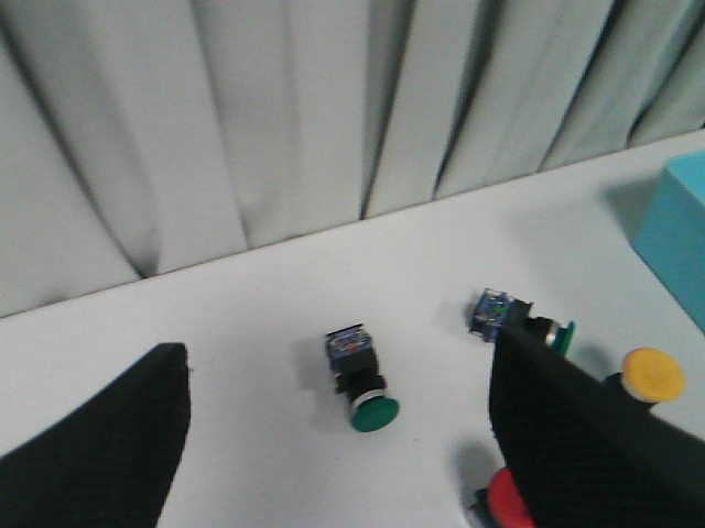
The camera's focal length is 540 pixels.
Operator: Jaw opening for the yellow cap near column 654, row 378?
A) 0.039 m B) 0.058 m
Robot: A
